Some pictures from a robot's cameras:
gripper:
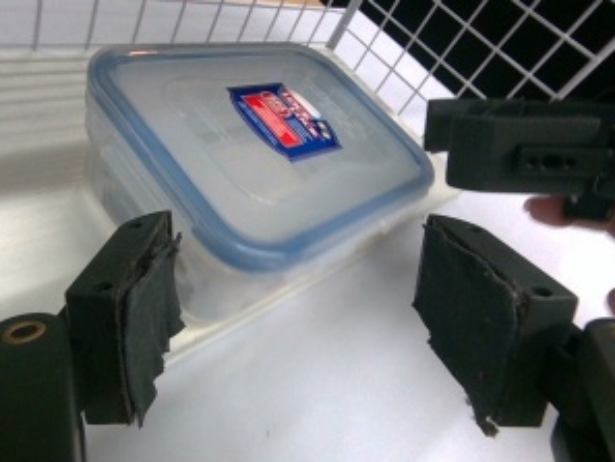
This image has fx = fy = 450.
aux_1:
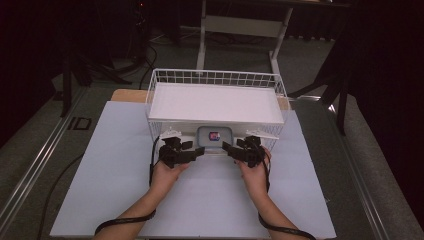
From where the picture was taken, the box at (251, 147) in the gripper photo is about 14.7 cm away.
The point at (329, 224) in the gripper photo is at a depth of 14.3 cm.
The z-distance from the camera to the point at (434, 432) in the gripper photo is 19.4 cm.
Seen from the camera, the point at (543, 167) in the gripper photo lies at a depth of 14.8 cm.
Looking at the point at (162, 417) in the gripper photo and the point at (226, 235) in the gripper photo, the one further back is the point at (162, 417) in the gripper photo.
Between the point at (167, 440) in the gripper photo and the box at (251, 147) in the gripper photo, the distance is 9.8 cm.
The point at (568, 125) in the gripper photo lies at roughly 14.3 cm from the camera.
